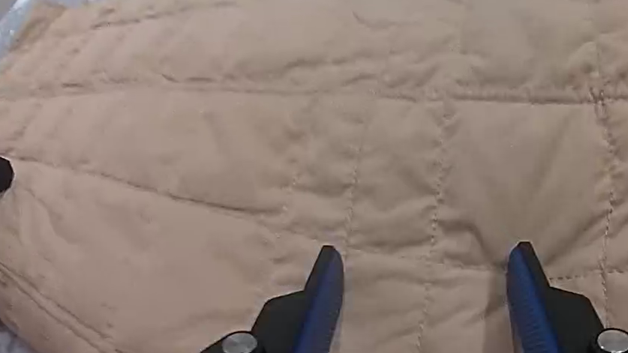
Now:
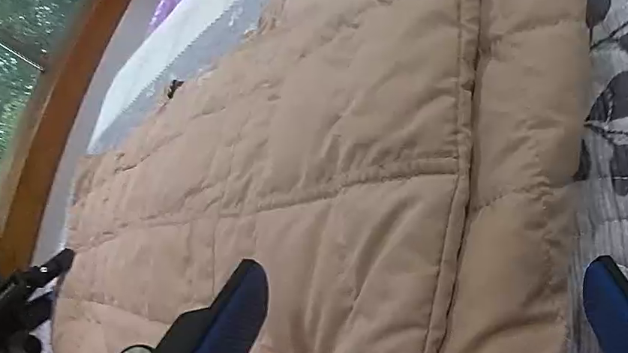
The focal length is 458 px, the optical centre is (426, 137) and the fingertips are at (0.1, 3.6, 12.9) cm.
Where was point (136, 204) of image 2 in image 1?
[152, 60]
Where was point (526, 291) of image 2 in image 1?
out of view
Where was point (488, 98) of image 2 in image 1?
out of view
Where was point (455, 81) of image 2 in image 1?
out of view
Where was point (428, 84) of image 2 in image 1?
out of view
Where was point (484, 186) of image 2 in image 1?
out of view
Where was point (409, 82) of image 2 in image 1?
out of view
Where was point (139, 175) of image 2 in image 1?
[149, 32]
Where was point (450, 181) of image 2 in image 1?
out of view
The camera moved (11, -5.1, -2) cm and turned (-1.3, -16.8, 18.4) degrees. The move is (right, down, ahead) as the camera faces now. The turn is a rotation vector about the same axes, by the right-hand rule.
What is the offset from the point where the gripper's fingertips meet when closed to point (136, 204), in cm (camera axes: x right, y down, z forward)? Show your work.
Match in image 1: (152, 60)
Lens distortion: too large to triangulate
Depth by eye ≈ 26.4 cm
Right of the camera ≈ -19.7 cm
Down from the camera ≈ 4.5 cm
From the fingertips = (right, down, depth) - fingertips = (-19.7, 4.5, 26.4) - (0.1, 3.6, 12.9) = (-19.8, 0.9, 13.5) cm
Between the fingers? no
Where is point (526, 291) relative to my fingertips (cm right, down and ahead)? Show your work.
Match in image 1: out of view, so can't triangulate
Depth by eye ≈ 11.1 cm
Right of the camera ≈ 2.6 cm
Down from the camera ≈ 3.9 cm
From the fingertips = (right, down, depth) - fingertips = (2.6, 3.9, 11.1) - (0.1, 3.6, 12.9) = (2.5, 0.3, -1.8) cm
Between the fingers? maybe
